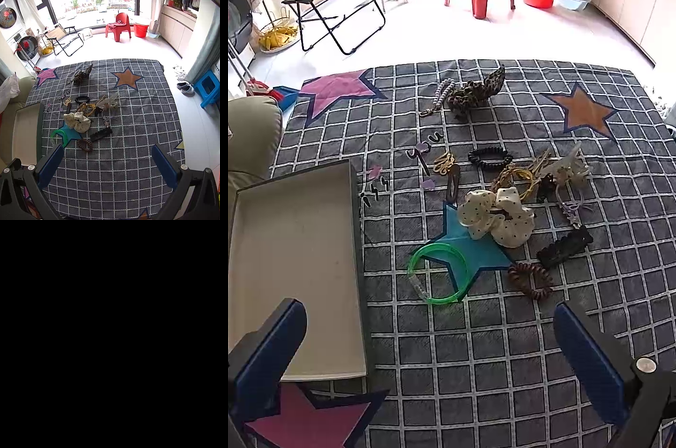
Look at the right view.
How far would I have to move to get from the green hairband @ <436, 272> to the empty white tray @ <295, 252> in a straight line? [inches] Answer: 8.0 inches.
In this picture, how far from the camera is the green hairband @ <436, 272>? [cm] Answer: 36.9 centimeters.
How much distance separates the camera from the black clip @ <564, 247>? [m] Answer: 0.373 meters.
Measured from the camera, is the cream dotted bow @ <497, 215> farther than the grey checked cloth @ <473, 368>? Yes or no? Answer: Yes.
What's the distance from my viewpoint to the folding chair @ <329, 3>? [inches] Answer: 54.7 inches.
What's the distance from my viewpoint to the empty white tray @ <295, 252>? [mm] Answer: 375 millimeters.
